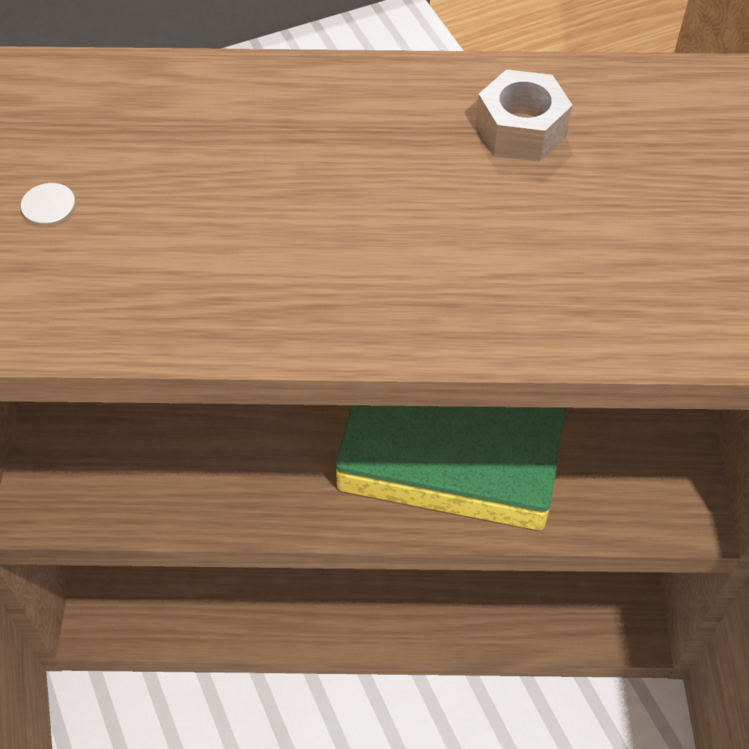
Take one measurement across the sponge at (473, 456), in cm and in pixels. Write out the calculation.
Physical span ~ 9.6 cm
Edge pixels: (343, 436), (555, 469)
Span in the image = sqrt((555 - 343)**2 + (469 - 436)**2) = 215 px
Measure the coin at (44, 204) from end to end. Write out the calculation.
Physical span ~ 2.0 cm
Edge pixels: (21, 211), (73, 197)
Span in the image = sqrt((73 - 21)**2 + (211 - 197)**2) = 54 px
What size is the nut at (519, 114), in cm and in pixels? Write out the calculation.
Physical span ~ 3.6 cm
Edge pixels: (477, 110), (568, 120)
Span in the image = sqrt((568 - 477)**2 + (120 - 110)**2) = 92 px
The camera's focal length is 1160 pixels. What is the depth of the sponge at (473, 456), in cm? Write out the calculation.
Depth = focal length * physical span / span in the image = 1160 * 9.6 / 215 = 51.8 cm
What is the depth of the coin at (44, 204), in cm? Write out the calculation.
Depth = focal length * physical span / span in the image = 1160 * 2.0 / 54 = 43.0 cm
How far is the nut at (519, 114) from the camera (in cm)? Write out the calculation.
Depth = focal length * physical span / span in the image = 1160 * 3.6 / 92 = 45.4 cm
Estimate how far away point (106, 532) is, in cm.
52.3
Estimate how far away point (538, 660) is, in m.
0.63
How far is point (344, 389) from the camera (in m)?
0.41
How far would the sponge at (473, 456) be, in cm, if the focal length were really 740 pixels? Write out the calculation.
Depth = focal length * physical span / span in the image = 740 * 9.6 / 215 = 33.0 cm
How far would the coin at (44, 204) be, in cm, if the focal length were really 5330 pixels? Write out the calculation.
Depth = focal length * physical span / span in the image = 5330 * 2.0 / 54 = 197.4 cm
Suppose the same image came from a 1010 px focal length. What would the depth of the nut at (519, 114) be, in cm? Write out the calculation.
Depth = focal length * physical span / span in the image = 1010 * 3.6 / 92 = 39.5 cm
